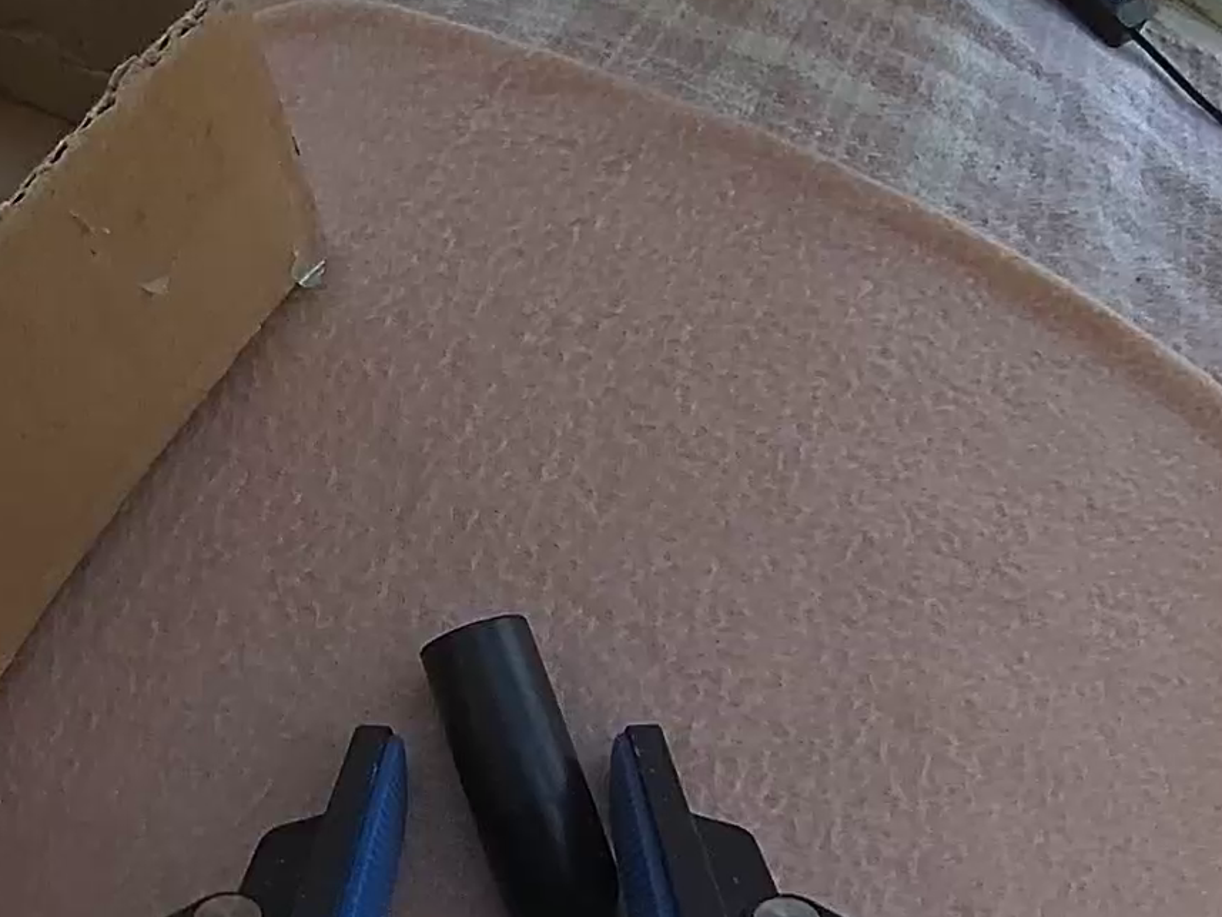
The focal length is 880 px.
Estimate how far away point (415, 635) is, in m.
0.135
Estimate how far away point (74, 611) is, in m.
0.137
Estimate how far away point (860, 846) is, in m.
0.121
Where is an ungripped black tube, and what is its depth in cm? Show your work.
Location: (524, 805)
Edges: (473, 822), (587, 781)
Span in pixels = √((587 - 473)² + (822 - 781)²) = 121 px
Real span ≈ 1.7 cm
Distance = focal length · real span / span in pixels = 880 · 1.7 / 121 = 12.4 cm
